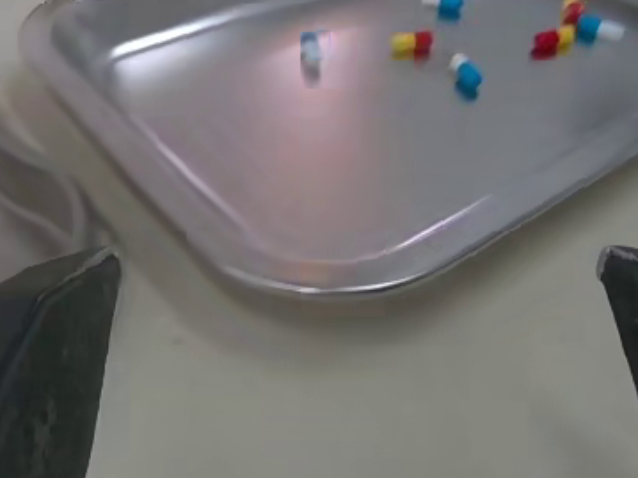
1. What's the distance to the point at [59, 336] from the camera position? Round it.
8 centimeters.
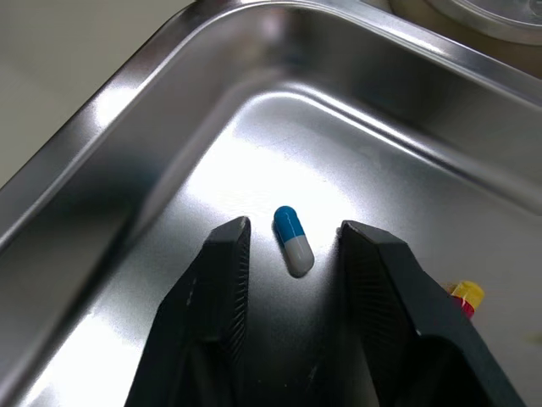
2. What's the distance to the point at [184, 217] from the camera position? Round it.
10 centimeters.
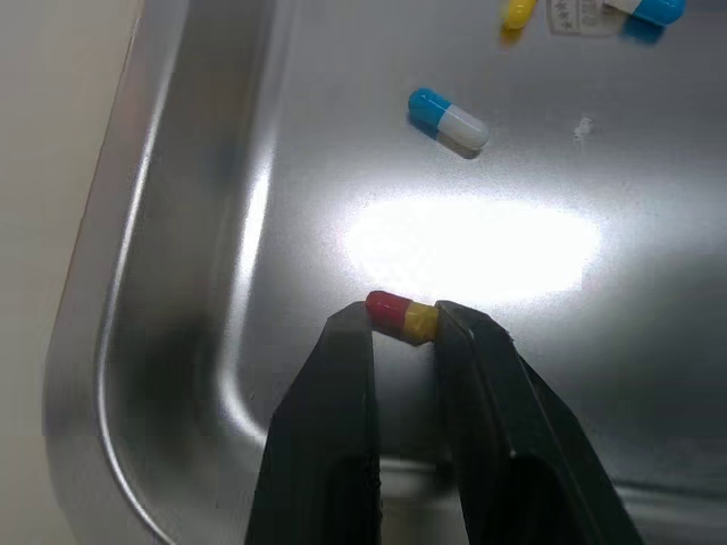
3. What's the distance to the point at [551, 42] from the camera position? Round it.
12 centimeters.
